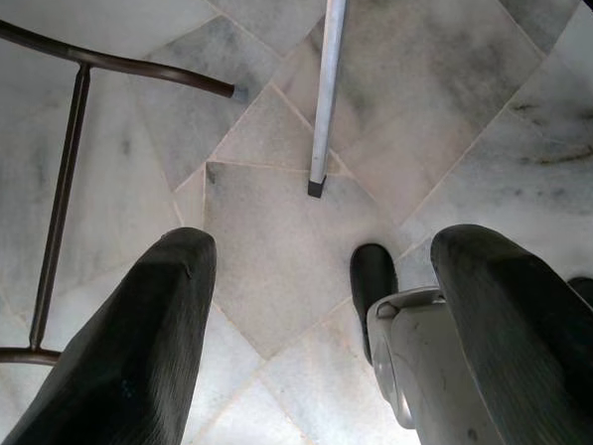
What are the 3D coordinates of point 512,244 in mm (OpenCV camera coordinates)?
(46, 5, 84)

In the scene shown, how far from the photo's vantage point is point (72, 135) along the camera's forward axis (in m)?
0.552

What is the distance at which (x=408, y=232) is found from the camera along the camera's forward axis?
2.022 ft

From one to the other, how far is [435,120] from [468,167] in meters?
0.088

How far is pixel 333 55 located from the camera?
389 millimetres

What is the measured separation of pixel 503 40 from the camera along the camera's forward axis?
59.7 cm

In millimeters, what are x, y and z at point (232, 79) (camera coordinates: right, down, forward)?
(-103, -232, 643)

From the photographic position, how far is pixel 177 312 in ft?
0.221

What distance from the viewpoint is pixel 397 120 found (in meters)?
0.616

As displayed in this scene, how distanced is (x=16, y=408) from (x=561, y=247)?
94.9cm

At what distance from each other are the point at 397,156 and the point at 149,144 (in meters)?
0.406

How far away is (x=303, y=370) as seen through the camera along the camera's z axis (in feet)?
2.095

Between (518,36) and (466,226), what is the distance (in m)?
0.641

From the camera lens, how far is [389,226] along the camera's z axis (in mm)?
619

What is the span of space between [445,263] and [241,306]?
1.908ft

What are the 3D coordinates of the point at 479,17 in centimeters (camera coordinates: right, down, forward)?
(28.0, -31.5, 60.0)

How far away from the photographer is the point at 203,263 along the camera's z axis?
86mm

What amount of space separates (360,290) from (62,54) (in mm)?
517
